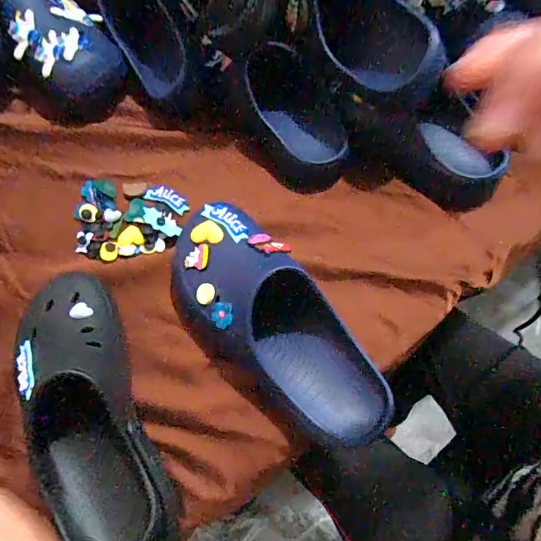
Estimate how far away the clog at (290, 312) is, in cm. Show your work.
Opposite edges: (190, 217), (365, 444)
Actual size ≈ 28.1 cm
Size in the image = √((365 - 190)² + (444 - 217)²) = 287 px
Focal length ≈ 420 px
Depth = focal length · actual size / size in the image = 420 · 28.1 / 287 = 41.1 cm
